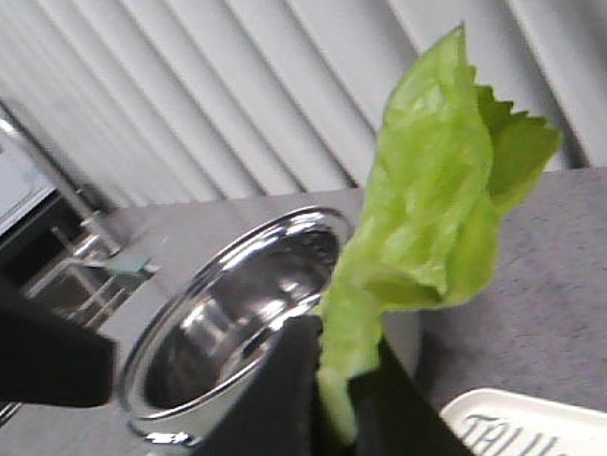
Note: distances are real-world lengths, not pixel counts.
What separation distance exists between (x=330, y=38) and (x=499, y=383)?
17.93 inches

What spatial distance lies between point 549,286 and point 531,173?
0.53 metres

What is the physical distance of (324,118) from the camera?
97.0cm

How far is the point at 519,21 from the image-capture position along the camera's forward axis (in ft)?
2.11

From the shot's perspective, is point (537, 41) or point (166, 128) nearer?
point (537, 41)

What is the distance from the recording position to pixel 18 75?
1.39 m

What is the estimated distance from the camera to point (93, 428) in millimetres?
928

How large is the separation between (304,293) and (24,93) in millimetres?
959

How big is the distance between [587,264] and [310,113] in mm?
482

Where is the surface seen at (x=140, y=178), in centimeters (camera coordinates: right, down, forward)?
(-31.6, -9.7, 141.9)

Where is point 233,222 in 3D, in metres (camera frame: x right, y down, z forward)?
(-0.115, -0.010, 1.216)

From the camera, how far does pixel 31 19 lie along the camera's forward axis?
1218 millimetres

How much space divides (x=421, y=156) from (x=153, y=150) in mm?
1231

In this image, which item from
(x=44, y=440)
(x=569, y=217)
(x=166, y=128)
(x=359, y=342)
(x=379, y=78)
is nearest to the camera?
(x=359, y=342)

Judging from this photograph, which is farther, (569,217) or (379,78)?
(379,78)

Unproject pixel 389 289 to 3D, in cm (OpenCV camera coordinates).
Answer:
(1.3, 0.9, 10.8)

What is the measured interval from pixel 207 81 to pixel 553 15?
0.59 m

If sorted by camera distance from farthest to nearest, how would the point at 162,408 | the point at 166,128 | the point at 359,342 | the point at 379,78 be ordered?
the point at 166,128
the point at 379,78
the point at 162,408
the point at 359,342

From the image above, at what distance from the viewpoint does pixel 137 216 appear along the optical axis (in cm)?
153.8

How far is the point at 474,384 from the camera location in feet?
1.88

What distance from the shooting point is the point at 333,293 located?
0.11m

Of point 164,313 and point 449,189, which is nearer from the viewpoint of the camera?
point 449,189

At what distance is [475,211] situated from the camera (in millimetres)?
108
